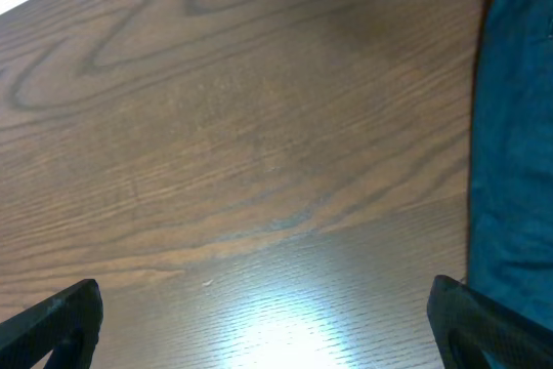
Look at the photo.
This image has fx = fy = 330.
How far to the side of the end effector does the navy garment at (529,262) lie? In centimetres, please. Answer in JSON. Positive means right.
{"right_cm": 21.2}

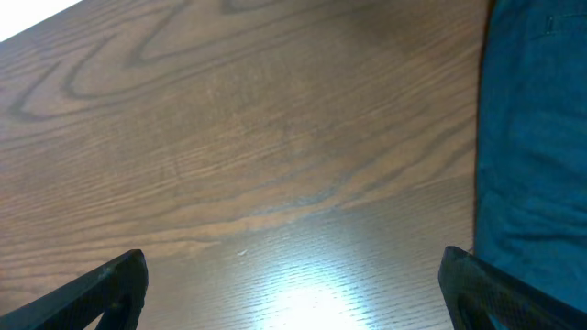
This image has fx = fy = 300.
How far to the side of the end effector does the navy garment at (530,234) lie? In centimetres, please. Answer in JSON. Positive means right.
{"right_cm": 21.2}

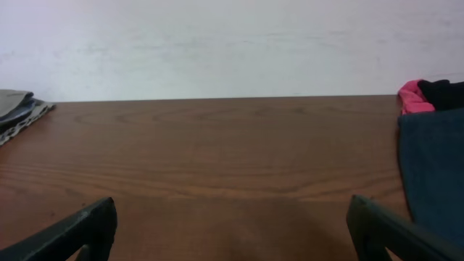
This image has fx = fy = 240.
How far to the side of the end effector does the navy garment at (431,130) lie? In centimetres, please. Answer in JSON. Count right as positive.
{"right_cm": 32.2}

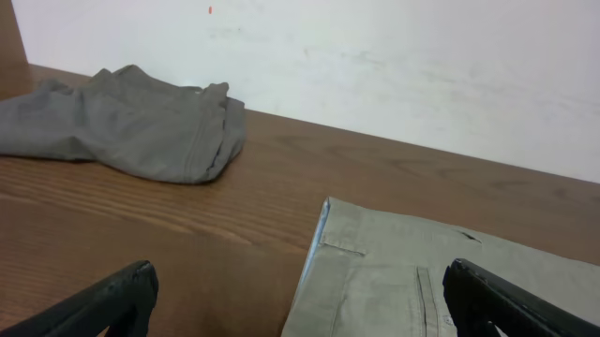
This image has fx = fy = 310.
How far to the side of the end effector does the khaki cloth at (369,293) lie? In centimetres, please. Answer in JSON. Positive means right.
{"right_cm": 6.6}

